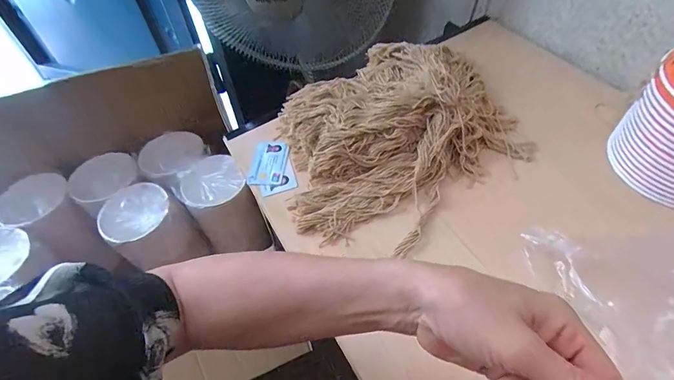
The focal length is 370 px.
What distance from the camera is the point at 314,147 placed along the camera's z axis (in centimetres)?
56.2

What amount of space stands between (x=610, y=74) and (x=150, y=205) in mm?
987

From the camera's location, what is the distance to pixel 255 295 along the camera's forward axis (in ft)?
0.994

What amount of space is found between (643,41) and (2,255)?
133.7 centimetres

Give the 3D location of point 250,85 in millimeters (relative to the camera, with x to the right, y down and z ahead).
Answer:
(-243, -294, 1055)

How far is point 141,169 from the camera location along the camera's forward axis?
0.997 m

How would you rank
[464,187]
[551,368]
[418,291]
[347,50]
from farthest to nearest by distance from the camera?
[347,50] → [464,187] → [418,291] → [551,368]

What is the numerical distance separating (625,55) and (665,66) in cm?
20.6

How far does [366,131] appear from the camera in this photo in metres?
0.542

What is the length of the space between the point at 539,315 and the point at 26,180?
120.1 centimetres

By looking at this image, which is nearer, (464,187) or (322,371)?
(464,187)

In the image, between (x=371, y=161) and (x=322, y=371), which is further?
(x=322, y=371)

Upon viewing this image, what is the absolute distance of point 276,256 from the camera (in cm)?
30.7

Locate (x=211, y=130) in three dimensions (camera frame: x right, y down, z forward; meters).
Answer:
(-0.384, -0.181, 1.143)

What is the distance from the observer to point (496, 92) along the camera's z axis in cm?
79.5

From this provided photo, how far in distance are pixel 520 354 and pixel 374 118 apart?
0.396 meters

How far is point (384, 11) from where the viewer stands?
31.40 inches

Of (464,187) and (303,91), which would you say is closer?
(464,187)

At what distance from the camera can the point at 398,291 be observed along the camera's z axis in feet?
0.817

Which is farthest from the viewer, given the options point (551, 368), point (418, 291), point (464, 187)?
point (464, 187)

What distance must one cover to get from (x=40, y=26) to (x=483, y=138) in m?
1.422

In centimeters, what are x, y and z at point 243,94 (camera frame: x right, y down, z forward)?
(-27.8, -28.4, 110.6)

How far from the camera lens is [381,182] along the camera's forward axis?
1.727ft
